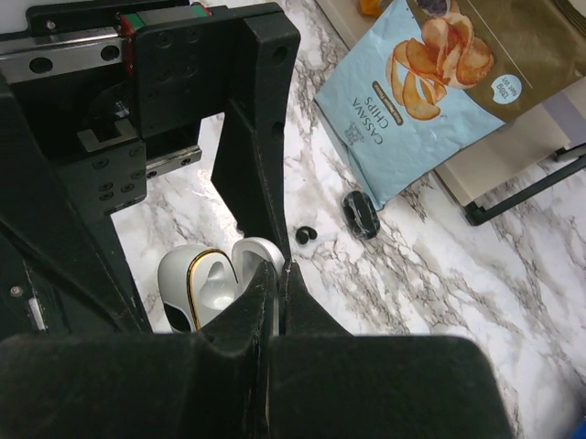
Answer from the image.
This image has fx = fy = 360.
> Between the surface at (x=102, y=36) and the surface at (x=265, y=166), how far is it?
0.075 m
> I'd like the distance from the camera to the surface at (x=283, y=305).
0.097 m
> How far do you reckon the surface at (x=5, y=192) is from the surface at (x=276, y=183)?
0.099 m
> Compared with the surface at (x=387, y=18), is the surface at (x=102, y=36) farther from the camera?
no
> If I'm looking through this camera, how far away is the surface at (x=5, y=192)?
0.099 m
> Kindly provide the distance between the surface at (x=283, y=305) and the surface at (x=387, y=18).
0.407 m
> If I'm looking through this camera, how far away is the surface at (x=265, y=166)?
0.159 m
